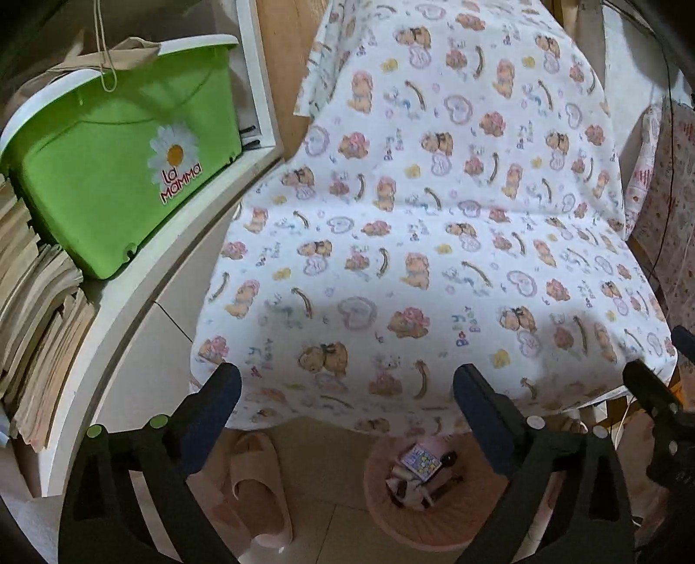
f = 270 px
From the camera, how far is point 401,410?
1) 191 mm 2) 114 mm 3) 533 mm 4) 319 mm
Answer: 1) 191 mm
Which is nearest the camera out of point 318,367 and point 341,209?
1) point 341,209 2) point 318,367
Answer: 2) point 318,367
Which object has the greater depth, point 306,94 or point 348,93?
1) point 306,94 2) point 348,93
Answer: 1) point 306,94
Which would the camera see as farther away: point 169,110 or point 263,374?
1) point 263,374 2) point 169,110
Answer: 2) point 169,110
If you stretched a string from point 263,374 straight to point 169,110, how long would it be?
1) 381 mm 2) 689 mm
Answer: 1) 381 mm
